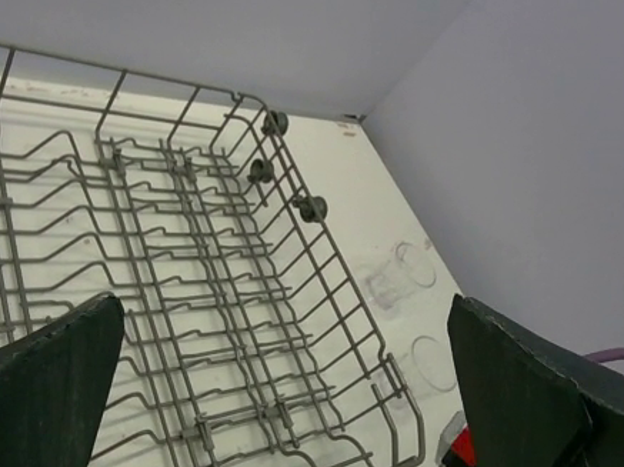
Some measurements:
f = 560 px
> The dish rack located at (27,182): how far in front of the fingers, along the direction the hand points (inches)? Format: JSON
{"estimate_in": 11.9}
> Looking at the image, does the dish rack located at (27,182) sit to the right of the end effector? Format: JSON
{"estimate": false}
